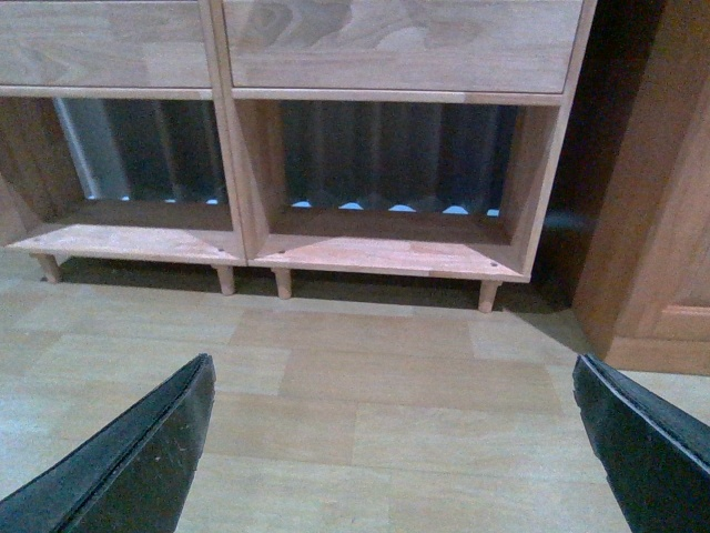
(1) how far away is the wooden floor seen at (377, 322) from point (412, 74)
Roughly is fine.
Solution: 487 millimetres
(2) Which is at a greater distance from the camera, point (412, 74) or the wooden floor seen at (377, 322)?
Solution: The wooden floor seen at (377, 322)
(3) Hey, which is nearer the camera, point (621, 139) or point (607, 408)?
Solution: Point (607, 408)
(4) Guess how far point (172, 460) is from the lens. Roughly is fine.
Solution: 81 millimetres
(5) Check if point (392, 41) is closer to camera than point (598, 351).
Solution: Yes
